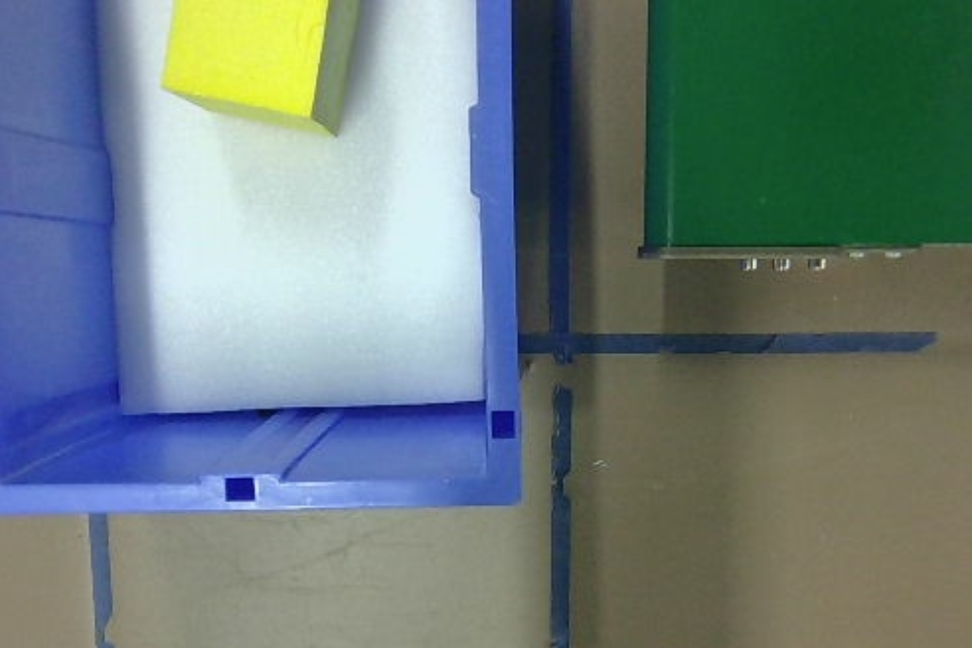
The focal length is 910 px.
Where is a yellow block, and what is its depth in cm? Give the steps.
Pixel: (257, 28)
Opposite edges: (173, 14), (350, 47)
Apparent size = sqrt((350 - 173)^2 + (47 - 14)^2) = 180 px
Actual size ≈ 7.0 cm
Distance from the camera = focal length * actual size / apparent size = 910 * 7.0 / 180 = 35.4 cm
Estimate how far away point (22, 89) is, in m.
0.353
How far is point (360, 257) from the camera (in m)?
0.412
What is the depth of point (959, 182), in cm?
36.9
